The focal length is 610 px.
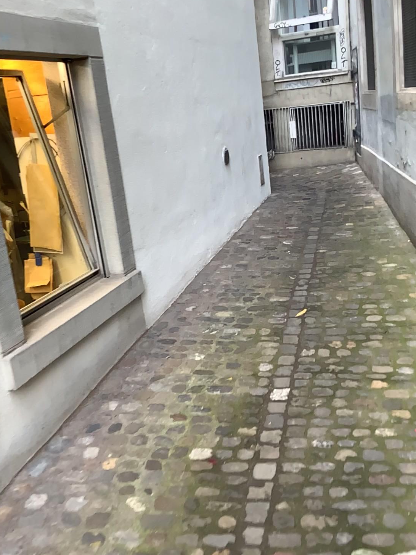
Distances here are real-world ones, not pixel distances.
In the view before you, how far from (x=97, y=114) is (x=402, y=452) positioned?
7.25 ft

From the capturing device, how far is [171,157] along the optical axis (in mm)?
4067

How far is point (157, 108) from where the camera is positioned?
3.83m

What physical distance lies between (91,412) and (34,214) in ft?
3.26

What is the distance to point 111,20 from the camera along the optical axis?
10.6ft

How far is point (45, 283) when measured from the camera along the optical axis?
9.86 ft

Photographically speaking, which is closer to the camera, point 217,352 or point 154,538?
point 154,538

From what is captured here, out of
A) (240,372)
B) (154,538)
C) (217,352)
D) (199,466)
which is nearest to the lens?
(154,538)

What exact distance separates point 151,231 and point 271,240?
1.46m

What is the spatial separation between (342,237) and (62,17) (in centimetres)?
272

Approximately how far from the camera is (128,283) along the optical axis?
3350 millimetres

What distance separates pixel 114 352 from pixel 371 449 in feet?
4.89

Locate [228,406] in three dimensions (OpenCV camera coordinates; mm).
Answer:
(94, 579, 2768)

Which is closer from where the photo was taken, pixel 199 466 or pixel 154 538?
pixel 154 538

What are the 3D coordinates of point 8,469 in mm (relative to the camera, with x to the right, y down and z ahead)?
(-780, 750, 2458)

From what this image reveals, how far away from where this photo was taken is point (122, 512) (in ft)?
7.29

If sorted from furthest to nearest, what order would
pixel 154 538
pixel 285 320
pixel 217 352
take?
pixel 285 320, pixel 217 352, pixel 154 538

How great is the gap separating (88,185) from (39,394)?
1219 mm

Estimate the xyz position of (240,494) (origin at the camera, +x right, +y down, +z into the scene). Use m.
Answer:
(0.12, 0.78, 2.23)

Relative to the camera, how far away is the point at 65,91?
322cm

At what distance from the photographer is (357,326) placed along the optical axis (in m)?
3.33

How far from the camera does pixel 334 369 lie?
116 inches

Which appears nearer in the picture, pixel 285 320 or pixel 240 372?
pixel 240 372
